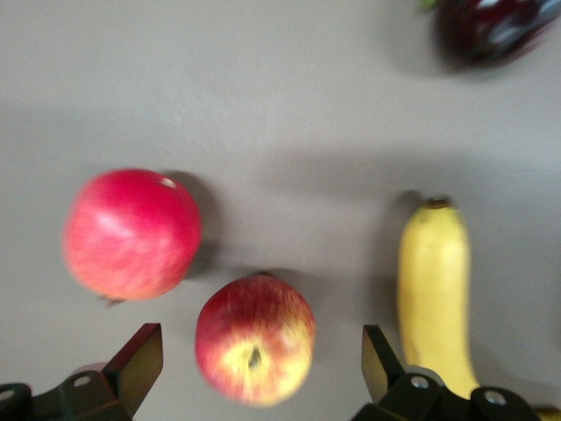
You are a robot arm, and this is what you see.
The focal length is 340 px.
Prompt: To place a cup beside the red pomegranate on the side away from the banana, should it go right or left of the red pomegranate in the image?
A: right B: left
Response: B

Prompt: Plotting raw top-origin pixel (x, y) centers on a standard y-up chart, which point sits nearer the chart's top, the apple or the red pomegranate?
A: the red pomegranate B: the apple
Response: B

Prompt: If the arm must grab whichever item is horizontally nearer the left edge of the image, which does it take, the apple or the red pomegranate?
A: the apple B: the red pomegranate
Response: B

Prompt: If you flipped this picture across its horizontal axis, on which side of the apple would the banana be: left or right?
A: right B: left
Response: A

